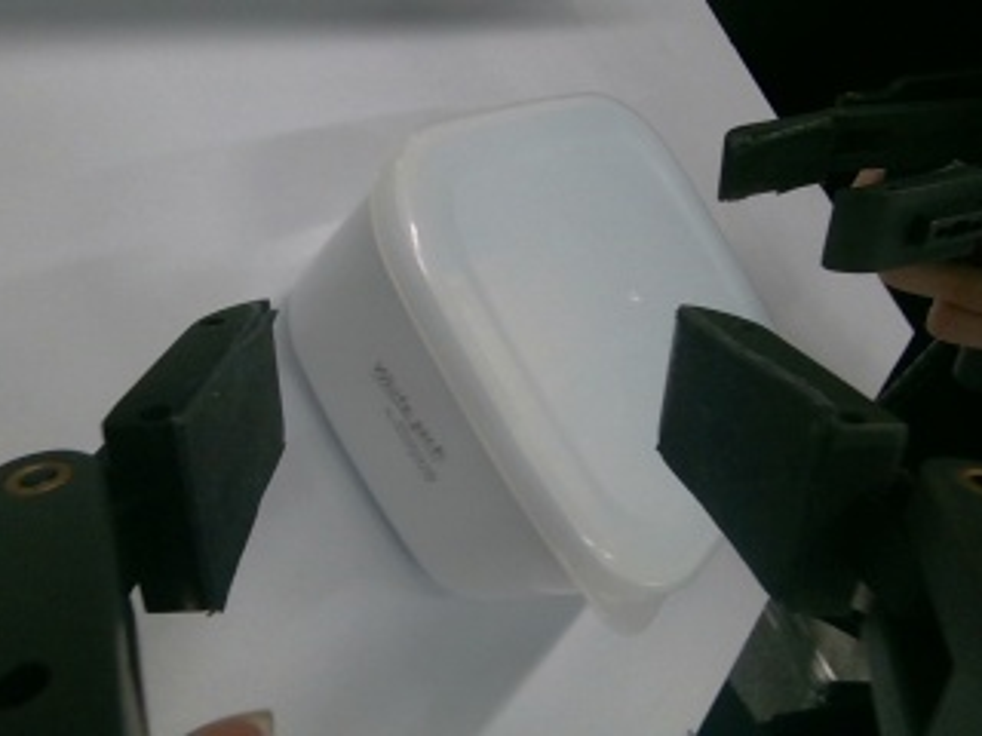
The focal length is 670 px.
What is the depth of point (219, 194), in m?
0.184
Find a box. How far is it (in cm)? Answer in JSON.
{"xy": [517, 326], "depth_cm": 13.5}
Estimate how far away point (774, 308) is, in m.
0.368
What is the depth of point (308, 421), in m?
0.175
